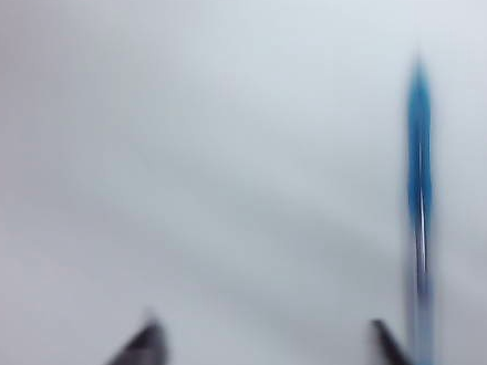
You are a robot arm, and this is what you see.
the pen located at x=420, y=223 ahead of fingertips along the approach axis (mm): 105
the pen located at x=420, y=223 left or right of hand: right
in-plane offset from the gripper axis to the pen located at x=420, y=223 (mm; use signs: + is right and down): (53, 67)
